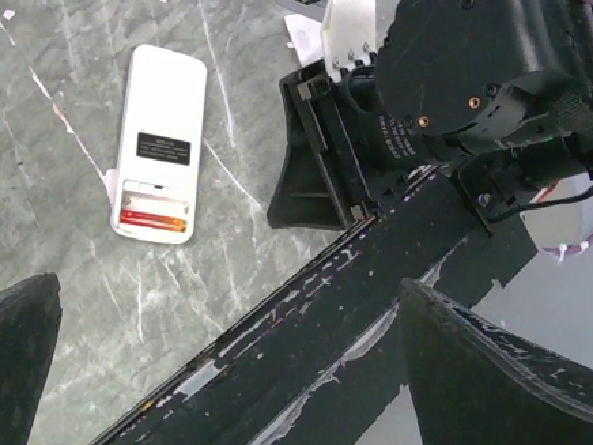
Prompt: Please say distance from gripper finger tip until the dark label located at (x=165, y=149). A rough figure will do.
Response: The distance from the fingertips to the dark label located at (x=165, y=149) is 26 cm.

